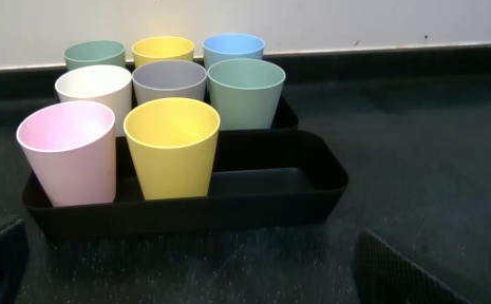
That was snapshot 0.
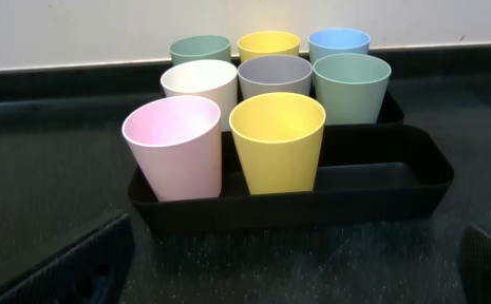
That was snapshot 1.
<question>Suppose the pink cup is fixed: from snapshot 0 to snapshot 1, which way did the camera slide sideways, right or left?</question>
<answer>left</answer>
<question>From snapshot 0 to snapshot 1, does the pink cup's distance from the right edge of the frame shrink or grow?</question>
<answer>shrink</answer>
